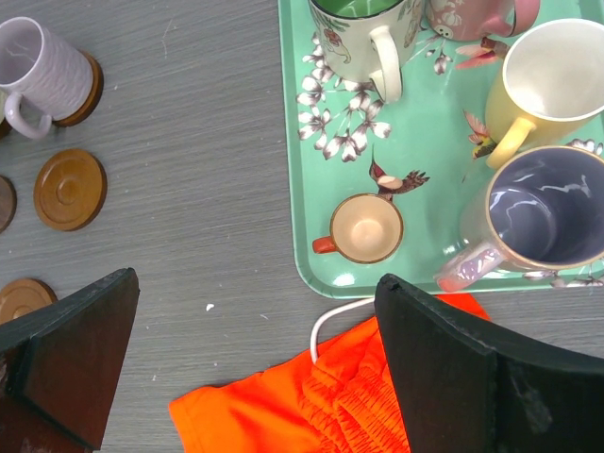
what depth is the tiny orange cup at column 365, row 228 at
Roughly is fine.
0.38 meters or so.
Could you estimate how far pixel column 43, row 218 is from the camera? Roughly is fine.
About 0.51 meters from the camera.
I'd like the distance from the camera to the teal floral tray at column 442, row 147. Roughly is fine.
About 0.43 meters.
Depth estimate for the orange cloth at column 310, row 405, please. Roughly is fine.
It's roughly 0.37 meters from the lens.
